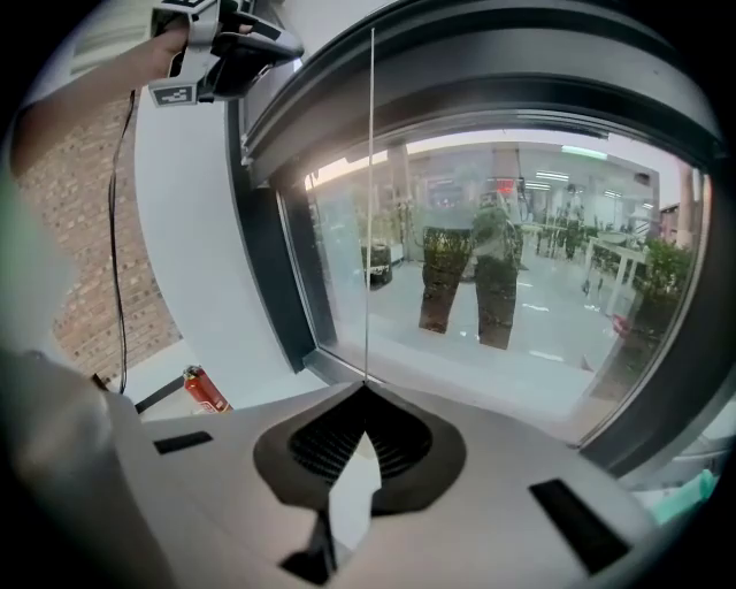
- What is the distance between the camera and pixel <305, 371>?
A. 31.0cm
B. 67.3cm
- B
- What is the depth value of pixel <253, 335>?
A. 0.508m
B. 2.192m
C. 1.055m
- A
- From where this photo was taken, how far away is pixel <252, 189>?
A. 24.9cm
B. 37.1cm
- B
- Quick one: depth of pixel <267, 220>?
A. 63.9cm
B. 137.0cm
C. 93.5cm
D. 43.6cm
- D
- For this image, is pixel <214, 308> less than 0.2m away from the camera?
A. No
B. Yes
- A
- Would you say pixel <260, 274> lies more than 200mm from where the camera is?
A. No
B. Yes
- B
